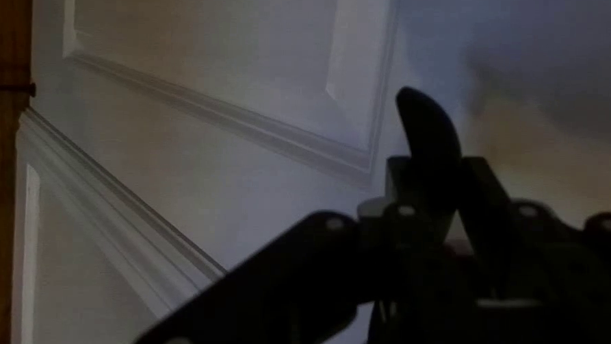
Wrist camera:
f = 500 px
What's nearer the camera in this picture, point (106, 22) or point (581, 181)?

point (581, 181)

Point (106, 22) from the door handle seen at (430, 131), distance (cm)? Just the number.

52.5

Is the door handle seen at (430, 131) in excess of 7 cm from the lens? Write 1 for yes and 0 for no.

1

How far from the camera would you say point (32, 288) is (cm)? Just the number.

90.5

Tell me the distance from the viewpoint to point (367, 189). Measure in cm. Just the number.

27.1

